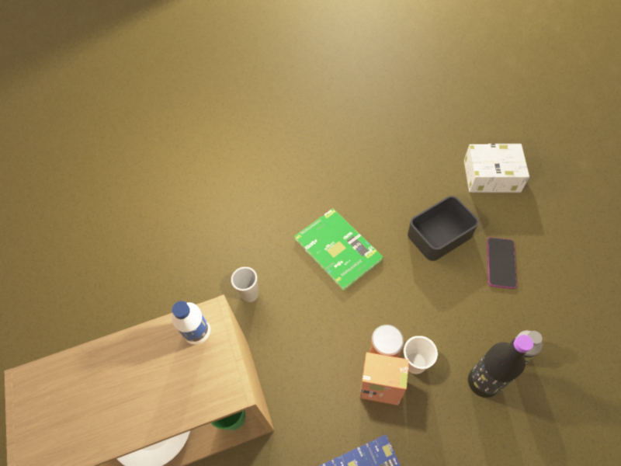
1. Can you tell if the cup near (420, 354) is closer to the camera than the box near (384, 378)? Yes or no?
no
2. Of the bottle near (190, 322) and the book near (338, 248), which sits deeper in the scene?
the book
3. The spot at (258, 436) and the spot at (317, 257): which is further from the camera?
the spot at (317, 257)
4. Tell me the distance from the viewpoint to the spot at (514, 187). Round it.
1.4m
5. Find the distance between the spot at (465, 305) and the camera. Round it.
1.3m
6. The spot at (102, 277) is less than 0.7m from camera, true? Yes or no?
no
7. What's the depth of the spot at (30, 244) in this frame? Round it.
1.4m
